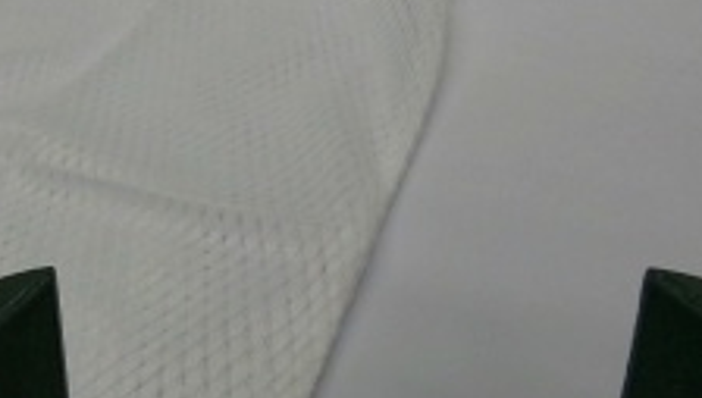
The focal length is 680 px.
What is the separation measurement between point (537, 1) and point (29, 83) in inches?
9.37

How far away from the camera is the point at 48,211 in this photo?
226 mm

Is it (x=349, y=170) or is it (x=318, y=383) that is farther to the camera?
(x=349, y=170)

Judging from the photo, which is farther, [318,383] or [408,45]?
[408,45]

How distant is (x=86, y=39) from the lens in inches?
12.37

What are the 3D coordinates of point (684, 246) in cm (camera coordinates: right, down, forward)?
(10.5, 1.5, 22.6)

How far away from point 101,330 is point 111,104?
0.116 meters

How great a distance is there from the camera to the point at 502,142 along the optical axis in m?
0.263

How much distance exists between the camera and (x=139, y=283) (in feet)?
0.671

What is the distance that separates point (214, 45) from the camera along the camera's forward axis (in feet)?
1.016

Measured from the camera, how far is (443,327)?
0.199m

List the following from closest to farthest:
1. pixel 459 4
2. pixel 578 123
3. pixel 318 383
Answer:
pixel 318 383
pixel 578 123
pixel 459 4

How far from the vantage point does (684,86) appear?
0.293 metres

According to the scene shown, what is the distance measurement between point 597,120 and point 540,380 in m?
0.126

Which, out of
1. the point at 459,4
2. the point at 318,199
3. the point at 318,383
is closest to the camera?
the point at 318,383

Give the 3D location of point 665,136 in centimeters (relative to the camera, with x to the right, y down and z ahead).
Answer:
(11.6, -2.3, 26.8)

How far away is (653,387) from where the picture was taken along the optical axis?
0.094 m

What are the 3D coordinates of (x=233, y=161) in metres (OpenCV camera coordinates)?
(-0.044, -0.014, 0.250)

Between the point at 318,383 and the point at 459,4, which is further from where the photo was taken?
the point at 459,4

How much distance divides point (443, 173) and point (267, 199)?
0.063m

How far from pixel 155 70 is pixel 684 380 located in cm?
25.3

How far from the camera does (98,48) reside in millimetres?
308

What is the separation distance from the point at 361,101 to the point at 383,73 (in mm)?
22
